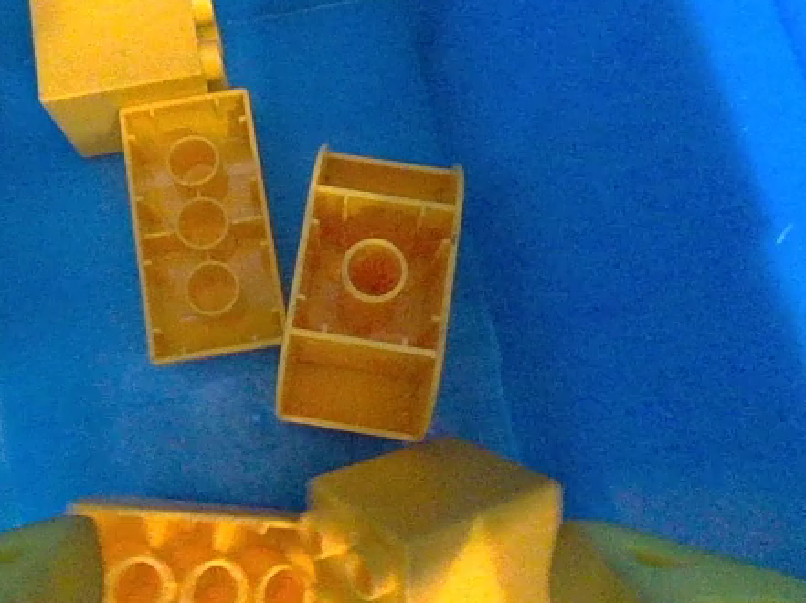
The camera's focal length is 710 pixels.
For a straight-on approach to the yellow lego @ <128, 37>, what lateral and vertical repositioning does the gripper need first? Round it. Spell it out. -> Left: five centimetres / up: five centimetres
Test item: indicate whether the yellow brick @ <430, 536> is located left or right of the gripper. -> Right
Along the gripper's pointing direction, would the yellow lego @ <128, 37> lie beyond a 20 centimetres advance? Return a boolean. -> False
